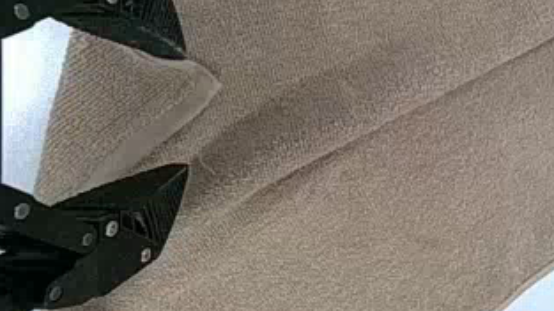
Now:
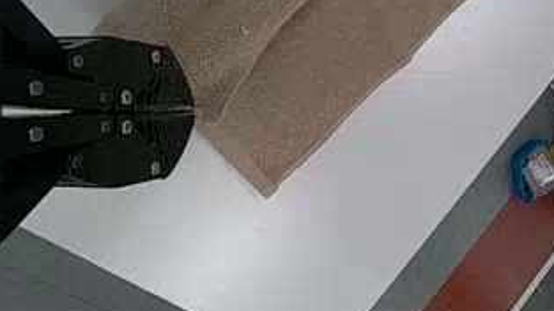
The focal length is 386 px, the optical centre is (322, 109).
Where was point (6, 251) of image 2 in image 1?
out of view
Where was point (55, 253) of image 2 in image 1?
out of view
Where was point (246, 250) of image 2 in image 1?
out of view
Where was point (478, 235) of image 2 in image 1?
out of view
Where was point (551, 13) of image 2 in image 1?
out of view
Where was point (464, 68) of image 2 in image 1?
out of view
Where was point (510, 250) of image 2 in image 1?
out of view
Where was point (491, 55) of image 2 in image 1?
out of view
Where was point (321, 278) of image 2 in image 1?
out of view
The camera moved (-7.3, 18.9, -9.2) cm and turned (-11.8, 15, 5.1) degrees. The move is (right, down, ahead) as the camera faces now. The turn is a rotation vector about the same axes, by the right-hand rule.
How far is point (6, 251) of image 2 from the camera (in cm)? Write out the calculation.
Same point in image 1: out of view, so can't triangulate
Depth: about 99.7 cm
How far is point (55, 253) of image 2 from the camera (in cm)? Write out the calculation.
Same point in image 1: out of view, so can't triangulate
Depth: about 105.7 cm
